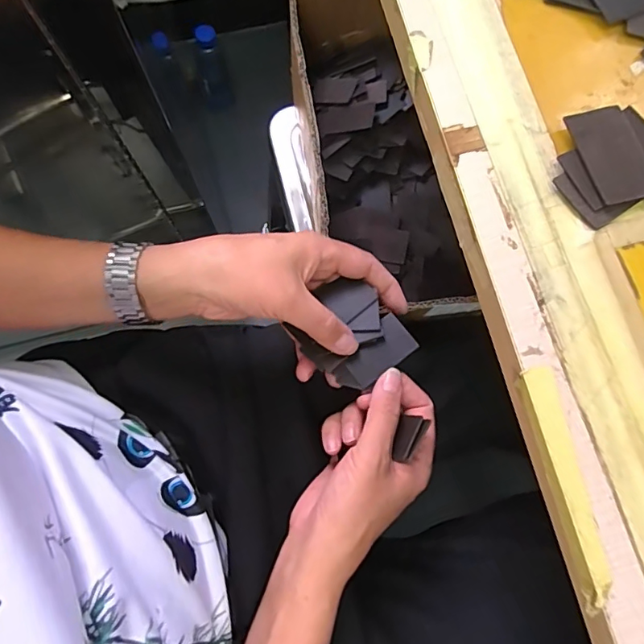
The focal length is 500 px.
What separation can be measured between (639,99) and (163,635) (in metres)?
0.39

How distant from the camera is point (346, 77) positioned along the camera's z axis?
1.811 feet

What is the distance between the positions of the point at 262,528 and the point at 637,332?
0.929 feet

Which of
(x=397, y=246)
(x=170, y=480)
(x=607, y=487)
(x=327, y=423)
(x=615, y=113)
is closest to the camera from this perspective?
(x=607, y=487)

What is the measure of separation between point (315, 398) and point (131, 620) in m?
0.19

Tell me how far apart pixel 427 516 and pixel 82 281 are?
0.41m

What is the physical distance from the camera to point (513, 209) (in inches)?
10.30

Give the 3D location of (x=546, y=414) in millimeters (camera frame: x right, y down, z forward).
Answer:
(109, 44, 241)

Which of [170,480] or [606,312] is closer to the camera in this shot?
[606,312]

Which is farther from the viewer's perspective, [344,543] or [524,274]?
[344,543]

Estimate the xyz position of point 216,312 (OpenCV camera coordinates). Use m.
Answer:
(-0.075, -0.008, 0.362)

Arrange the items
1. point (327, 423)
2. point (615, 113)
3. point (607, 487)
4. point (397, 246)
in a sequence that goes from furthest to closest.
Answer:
point (397, 246), point (327, 423), point (615, 113), point (607, 487)

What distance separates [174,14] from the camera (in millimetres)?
1104

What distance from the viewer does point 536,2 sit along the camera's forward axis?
0.29 metres

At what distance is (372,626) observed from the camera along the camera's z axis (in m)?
0.39

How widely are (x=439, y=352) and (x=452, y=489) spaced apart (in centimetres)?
15.9

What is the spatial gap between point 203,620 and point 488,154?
0.30m

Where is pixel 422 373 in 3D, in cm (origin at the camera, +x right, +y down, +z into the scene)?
(9.2, 4.6, 45.8)

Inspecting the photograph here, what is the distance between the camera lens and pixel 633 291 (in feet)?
0.81

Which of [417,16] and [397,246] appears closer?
[417,16]

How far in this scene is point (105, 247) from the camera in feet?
1.11

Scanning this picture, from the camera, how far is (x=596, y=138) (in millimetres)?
259

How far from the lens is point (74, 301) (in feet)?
1.14
